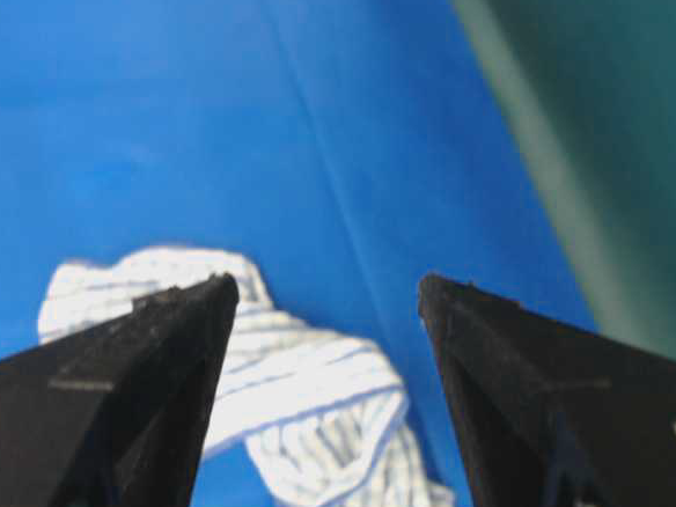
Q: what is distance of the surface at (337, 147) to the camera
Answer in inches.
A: 22.5 inches from the camera.
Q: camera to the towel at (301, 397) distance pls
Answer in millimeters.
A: It's 460 millimeters away.
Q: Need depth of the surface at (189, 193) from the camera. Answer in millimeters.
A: Somewhere near 537 millimeters.
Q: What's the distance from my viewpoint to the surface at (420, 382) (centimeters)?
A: Estimated at 50.7 centimeters.
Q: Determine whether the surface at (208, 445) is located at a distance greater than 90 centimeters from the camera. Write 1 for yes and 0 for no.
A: 0
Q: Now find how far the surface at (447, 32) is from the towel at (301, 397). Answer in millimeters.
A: Looks like 341 millimeters.
